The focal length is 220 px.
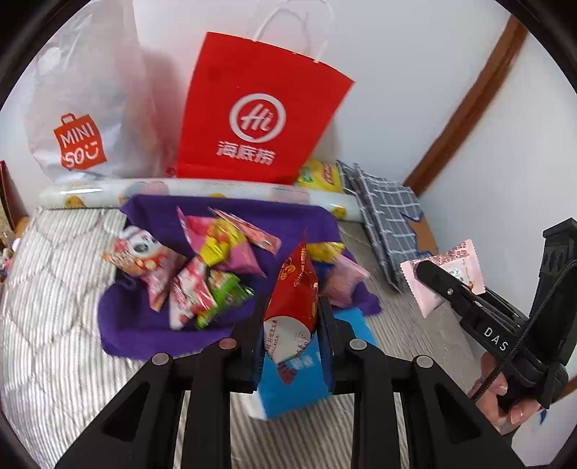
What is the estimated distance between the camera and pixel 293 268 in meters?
0.12

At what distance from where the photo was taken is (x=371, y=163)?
0.59 metres

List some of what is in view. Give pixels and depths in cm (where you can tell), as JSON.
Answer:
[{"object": "blue box", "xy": [299, 386], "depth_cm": 17.2}, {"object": "yellow packet", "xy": [321, 175], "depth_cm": 49.3}, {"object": "red Haidilao paper bag", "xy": [252, 115], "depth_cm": 29.3}, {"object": "striped bedding", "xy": [54, 289]}, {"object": "white Miniso plastic bag", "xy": [83, 108]}, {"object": "red snack packet", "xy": [294, 285], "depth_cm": 10.5}]

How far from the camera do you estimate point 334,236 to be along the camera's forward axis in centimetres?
39.2

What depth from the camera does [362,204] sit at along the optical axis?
0.47 m

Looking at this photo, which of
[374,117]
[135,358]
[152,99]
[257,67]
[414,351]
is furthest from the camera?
[374,117]

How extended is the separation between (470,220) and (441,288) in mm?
548

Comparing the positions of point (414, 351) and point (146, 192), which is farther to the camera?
point (414, 351)

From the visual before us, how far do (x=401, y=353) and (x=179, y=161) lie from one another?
495 mm

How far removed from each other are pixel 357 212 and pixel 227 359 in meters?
0.46

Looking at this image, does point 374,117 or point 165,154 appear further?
point 374,117

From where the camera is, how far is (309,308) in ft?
0.32

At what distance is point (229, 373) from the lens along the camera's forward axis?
6.3 cm

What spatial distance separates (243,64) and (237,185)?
0.19 m

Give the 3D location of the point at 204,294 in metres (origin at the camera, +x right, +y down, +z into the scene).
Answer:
(-0.086, 0.048, 0.201)

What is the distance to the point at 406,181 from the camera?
0.68 metres

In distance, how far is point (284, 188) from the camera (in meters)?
0.39

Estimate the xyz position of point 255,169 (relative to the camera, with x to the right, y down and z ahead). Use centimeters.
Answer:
(-6.7, -13.6, 37.4)
